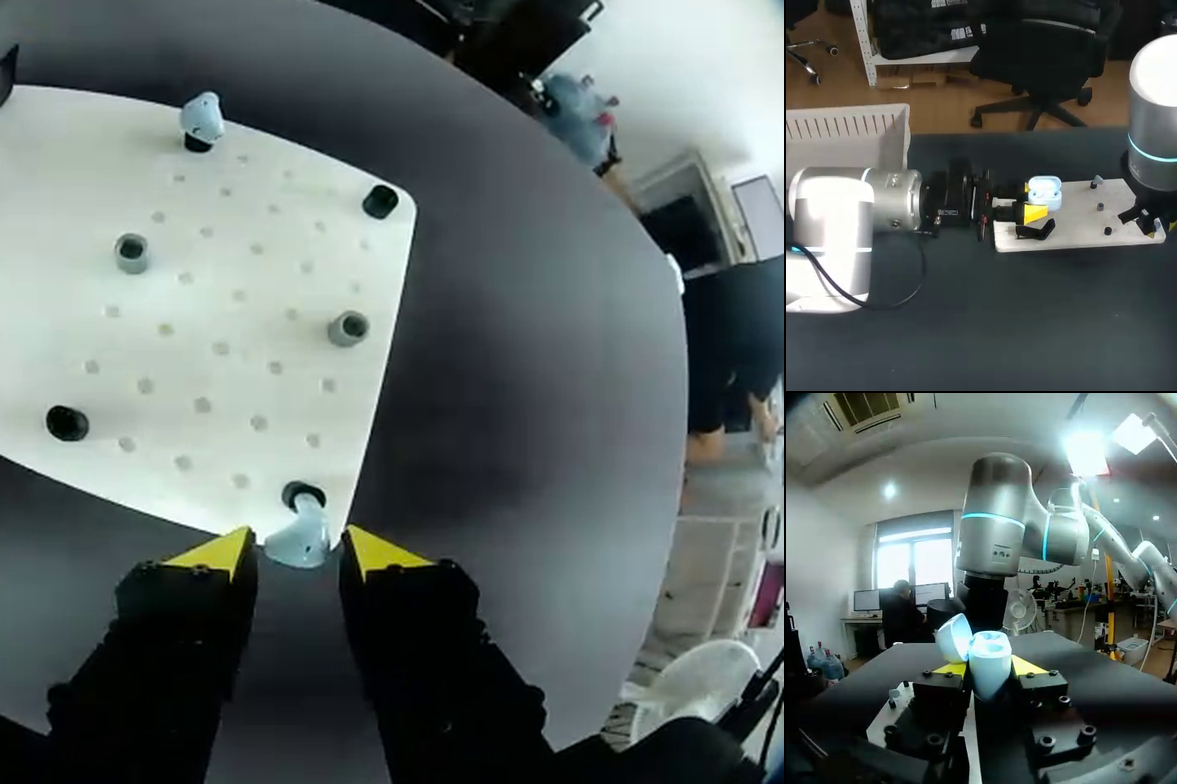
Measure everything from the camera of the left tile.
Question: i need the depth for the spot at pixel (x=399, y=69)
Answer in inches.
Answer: 8 inches

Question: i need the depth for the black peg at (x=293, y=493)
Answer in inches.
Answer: 5 inches

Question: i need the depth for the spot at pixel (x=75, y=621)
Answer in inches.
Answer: 3 inches

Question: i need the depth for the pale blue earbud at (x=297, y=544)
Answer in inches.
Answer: 4 inches

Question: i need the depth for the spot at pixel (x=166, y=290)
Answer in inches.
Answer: 4 inches

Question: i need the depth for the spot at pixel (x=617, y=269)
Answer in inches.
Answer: 11 inches

